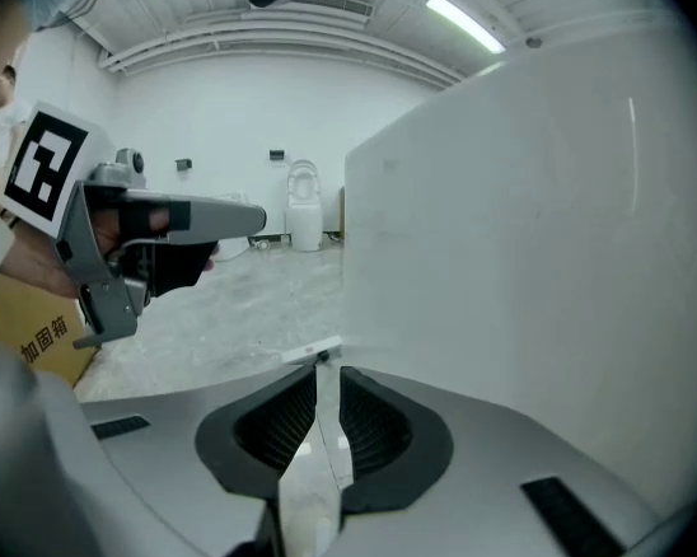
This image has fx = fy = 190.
- Pixel (323, 237) is how far from pixel (178, 162)? Give it in centimeters.
- approximately 205.3 centimetres
- Where in the image can you see the small white bar?
- (310, 354)
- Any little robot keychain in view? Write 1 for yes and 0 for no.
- 0
